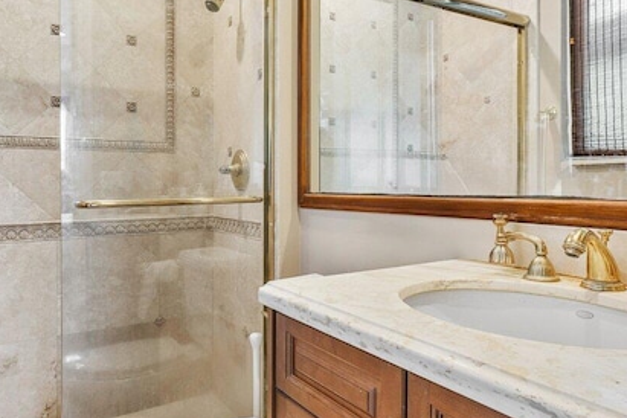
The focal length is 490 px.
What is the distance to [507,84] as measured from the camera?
1030 millimetres

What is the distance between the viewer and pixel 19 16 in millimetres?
1883

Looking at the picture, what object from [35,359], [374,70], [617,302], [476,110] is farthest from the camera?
[35,359]

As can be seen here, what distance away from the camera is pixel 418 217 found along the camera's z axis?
4.01ft

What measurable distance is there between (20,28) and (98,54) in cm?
63

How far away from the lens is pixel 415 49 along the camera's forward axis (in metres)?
1.28

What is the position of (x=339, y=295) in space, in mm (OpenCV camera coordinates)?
(40, 134, 770)

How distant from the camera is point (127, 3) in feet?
5.09

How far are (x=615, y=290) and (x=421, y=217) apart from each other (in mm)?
492

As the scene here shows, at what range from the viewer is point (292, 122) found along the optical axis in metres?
1.65

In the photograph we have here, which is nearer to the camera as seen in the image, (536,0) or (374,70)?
(536,0)

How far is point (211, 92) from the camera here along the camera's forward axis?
167cm

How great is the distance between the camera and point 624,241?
2.73 ft

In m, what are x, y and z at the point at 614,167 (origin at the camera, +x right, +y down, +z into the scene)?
(0.52, -0.07, 0.86)

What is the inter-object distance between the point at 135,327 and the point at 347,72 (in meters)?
1.07

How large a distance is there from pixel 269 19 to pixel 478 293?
118 cm

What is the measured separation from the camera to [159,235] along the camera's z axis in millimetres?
1619

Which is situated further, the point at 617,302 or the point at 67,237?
the point at 67,237

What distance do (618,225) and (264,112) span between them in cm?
113

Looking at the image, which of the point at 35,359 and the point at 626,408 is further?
the point at 35,359

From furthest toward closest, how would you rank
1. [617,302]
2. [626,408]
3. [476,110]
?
[476,110] → [617,302] → [626,408]

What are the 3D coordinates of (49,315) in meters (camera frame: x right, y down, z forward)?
(-1.06, 0.43, 1.98)

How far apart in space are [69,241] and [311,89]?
2.97 ft
